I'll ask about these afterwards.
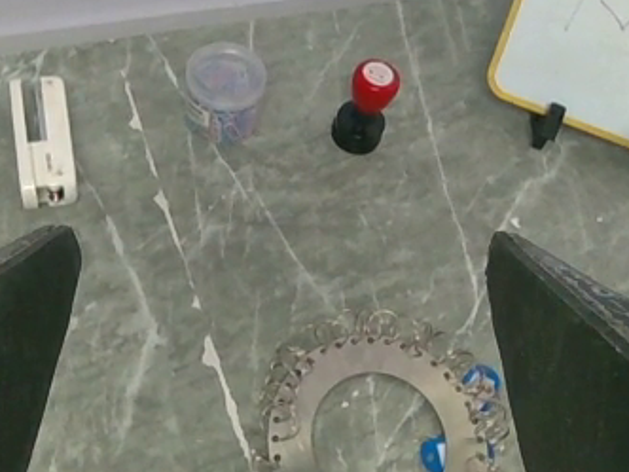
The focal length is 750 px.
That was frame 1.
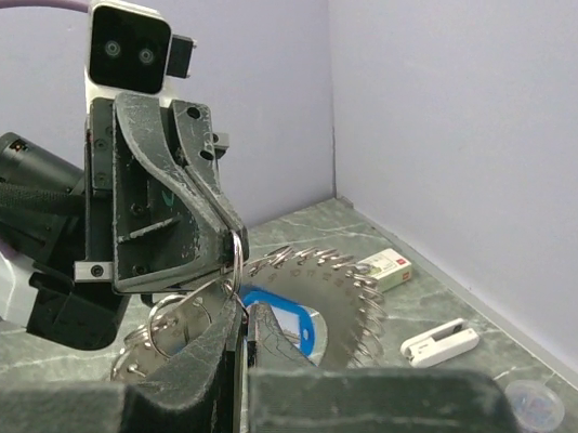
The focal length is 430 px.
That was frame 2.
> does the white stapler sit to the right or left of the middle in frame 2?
right
